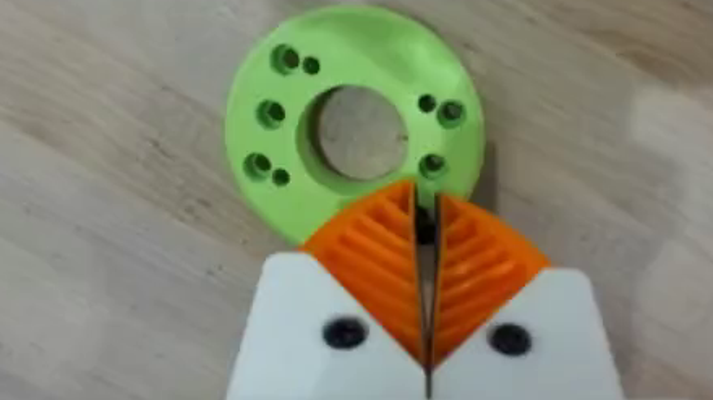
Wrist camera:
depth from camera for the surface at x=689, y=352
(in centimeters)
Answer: Close to 22.2 cm.
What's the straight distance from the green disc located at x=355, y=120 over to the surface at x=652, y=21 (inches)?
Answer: The distance is about 4.4 in.
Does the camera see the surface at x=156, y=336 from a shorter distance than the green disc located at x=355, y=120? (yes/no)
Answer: No
